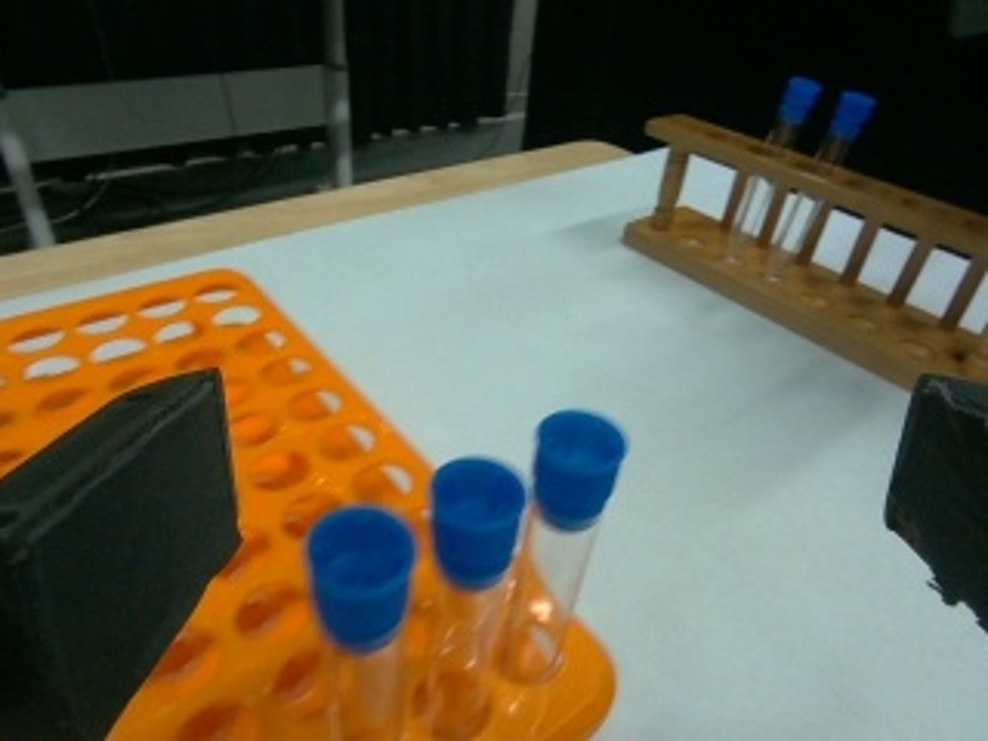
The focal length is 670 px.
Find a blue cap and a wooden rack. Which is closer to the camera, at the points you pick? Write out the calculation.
Blue cap: at (359, 544), depth: about 10.1 cm
Wooden rack: at (909, 344), depth: about 36.7 cm
Comparison: 10.1 < 36.7
Closer to the camera: blue cap
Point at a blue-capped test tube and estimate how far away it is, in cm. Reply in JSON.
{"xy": [804, 87], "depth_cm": 36.0}
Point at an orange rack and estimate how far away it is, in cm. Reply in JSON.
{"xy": [7, 378], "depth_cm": 23.0}
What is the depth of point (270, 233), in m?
0.482
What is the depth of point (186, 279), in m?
0.289
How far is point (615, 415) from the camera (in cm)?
31.7
